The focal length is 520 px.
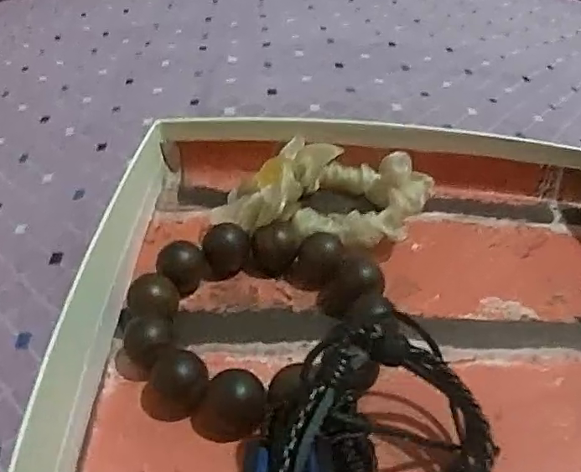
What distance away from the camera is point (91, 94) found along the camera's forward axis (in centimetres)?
36.6

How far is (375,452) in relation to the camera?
0.138 metres

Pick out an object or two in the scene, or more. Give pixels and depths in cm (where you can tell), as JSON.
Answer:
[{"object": "cream scrunchie", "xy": [333, 189], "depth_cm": 22.5}, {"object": "white-rimmed tray", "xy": [115, 240], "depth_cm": 19.2}, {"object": "black braided cord bracelet", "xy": [417, 433]}, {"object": "brown bead bracelet", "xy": [199, 349]}]

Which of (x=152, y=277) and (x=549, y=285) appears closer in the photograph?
(x=152, y=277)

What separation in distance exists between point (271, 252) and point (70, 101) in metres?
0.247

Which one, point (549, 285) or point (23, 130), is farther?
point (23, 130)

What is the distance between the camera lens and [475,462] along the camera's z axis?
0.423 feet

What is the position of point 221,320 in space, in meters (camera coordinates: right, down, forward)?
(-0.026, 0.032, 0.192)

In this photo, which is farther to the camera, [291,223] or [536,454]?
[291,223]

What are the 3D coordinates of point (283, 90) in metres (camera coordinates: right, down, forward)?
(-0.004, -0.101, 0.348)

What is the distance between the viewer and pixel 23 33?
0.522 m

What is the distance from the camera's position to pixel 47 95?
1.208 feet

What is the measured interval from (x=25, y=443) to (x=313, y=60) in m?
0.351

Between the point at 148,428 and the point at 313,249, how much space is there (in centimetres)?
9.0

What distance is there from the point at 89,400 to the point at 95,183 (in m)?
0.147

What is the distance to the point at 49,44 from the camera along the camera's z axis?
0.474 m

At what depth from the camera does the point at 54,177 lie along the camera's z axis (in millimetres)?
277

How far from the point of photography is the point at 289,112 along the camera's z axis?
322 mm
